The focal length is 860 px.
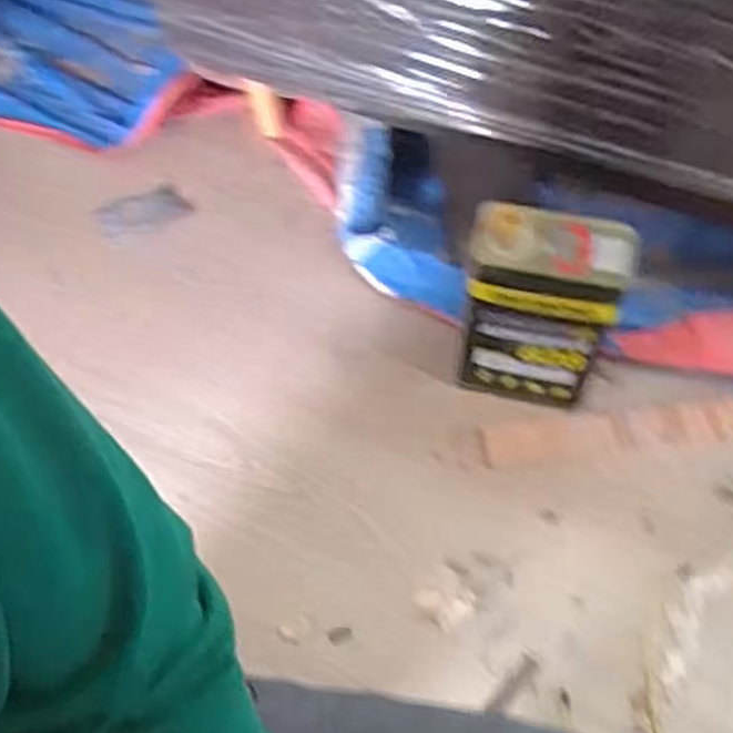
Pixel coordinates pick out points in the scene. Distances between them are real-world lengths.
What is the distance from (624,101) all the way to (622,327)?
0.28 m

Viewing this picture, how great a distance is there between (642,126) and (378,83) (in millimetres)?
327

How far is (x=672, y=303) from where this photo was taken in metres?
1.15

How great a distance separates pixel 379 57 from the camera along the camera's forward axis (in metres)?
1.08

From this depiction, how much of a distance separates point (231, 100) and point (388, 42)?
0.39 meters

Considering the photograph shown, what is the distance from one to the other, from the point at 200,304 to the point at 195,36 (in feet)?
1.18

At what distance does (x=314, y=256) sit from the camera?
49.70 inches

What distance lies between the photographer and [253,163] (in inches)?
53.46

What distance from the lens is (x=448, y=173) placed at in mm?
1327

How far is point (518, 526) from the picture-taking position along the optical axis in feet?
3.34

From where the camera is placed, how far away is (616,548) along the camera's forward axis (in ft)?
3.21

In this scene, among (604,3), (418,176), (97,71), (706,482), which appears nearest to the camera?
(604,3)

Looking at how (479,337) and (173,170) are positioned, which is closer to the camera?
(479,337)

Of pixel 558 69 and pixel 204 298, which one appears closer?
pixel 558 69

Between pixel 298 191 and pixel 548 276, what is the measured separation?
540mm

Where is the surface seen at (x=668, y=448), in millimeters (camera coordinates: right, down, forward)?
(381, 103, 1059)

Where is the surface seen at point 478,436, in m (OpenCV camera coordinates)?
(0.141, 0.088, 1.069)

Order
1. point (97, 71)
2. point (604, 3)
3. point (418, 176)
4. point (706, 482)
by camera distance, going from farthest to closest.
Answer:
point (97, 71)
point (418, 176)
point (706, 482)
point (604, 3)

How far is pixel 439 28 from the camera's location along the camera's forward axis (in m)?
1.01

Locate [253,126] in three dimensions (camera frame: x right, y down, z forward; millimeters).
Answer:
(-170, -361, 1368)

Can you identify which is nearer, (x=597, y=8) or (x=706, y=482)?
(x=597, y=8)

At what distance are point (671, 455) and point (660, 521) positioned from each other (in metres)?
0.10

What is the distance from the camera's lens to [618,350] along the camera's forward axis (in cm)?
110.5
